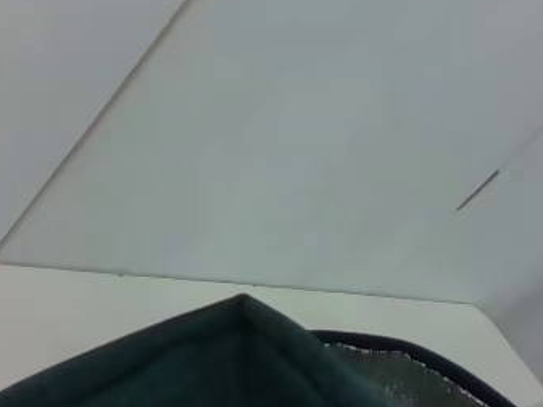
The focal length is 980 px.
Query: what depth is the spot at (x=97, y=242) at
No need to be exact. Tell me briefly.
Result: About 21 inches from the camera.
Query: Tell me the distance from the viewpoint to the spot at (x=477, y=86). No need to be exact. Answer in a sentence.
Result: I'd say 24 inches.
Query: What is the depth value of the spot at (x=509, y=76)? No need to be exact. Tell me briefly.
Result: Roughly 24 inches.
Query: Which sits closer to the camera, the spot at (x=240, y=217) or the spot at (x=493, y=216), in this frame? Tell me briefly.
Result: Going with the spot at (x=240, y=217).
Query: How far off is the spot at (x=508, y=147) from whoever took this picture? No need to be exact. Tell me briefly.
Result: About 27 inches from the camera.
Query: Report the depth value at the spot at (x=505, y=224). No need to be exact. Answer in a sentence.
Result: It's about 32 inches away.
